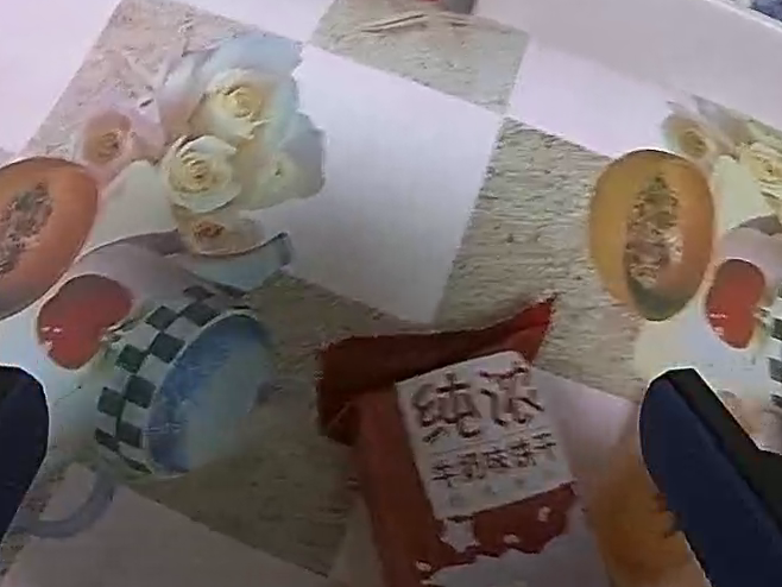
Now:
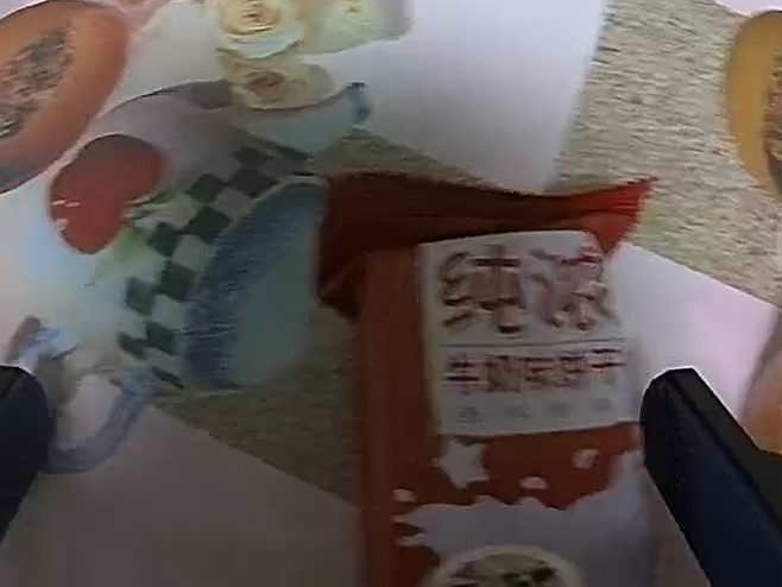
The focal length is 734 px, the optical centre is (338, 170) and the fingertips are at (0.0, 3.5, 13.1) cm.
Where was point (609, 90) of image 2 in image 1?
[488, 233]
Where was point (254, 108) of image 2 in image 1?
[201, 254]
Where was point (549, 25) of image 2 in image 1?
[439, 180]
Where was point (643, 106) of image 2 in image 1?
[517, 244]
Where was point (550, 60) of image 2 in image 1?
[440, 209]
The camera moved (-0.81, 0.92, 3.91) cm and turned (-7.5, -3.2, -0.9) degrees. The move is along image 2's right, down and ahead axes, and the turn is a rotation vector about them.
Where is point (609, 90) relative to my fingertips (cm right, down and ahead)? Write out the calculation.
Match in image 1: (488, 233)
Lens distortion: too large to triangulate
Depth by eye ≈ 14.7 cm
Right of the camera ≈ 5.7 cm
Down from the camera ≈ -1.7 cm
Offset = (right, down, depth) - fingertips = (5.7, -1.7, 14.7) - (0.0, 3.5, 13.1) = (5.7, -5.2, 1.6) cm
Would closing now pinch that exact spot? no
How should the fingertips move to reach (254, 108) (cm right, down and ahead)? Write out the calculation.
Match in image 1: (201, 254)
Lens distortion: small
With the camera's turn undone = (201, 254) rotated by (7.5, 3.2, 0.9) degrees = (243, 155)
Shift in y = 155 - 108 = 47 px
Pixels from centre = 155 - 170 = -15 px
Depth = (focal length × move down - pixels from centre × move ahead) / shift = (734 × 0.92 - (-15) × 3.91) / 47 = (675.28 - (-58.65)) / 47 = 733.93 / 47 = 15.6 cm
Right of the camera = (x - centre x) × depth / focal length = (254 - 338) × 15.6 / 734 = -1.8 cm
Down from the camera = (y - centre y) × depth / focal length = (108 - 170) × 15.6 / 734 = -1.3 cm
Offset = (right, down, depth) - fingertips = (-1.8, -1.3, 15.6) - (0.0, 3.5, 13.1) = (-1.8, -4.8, 2.5) cm
Would closing now pinch that exact spot? no
